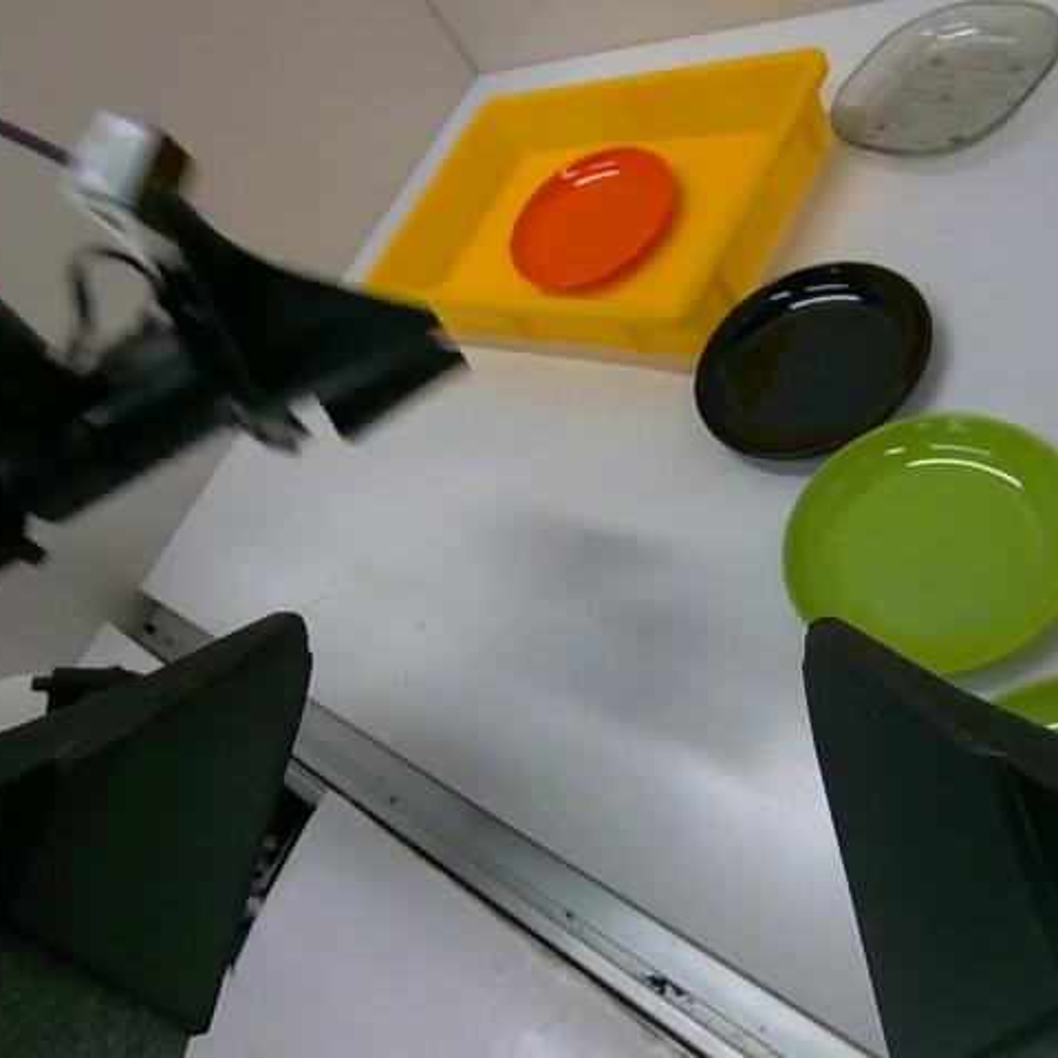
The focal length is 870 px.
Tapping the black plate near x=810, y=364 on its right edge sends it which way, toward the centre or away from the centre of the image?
Toward the centre
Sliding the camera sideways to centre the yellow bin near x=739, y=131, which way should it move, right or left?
Right
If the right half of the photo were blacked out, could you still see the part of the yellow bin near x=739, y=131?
No
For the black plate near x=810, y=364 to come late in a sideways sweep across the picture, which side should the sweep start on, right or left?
Left
